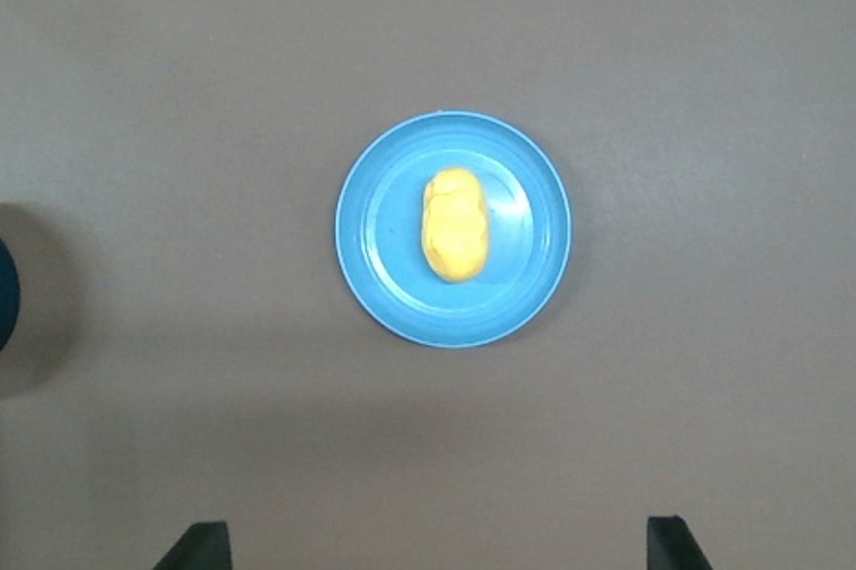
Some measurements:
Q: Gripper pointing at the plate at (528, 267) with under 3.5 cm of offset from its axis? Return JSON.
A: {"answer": false}
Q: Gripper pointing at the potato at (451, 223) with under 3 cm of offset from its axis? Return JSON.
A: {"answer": false}
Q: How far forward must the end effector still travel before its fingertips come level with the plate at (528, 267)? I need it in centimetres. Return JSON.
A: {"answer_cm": 44.1}
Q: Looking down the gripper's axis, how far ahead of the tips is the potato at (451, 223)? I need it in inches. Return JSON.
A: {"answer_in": 15.9}
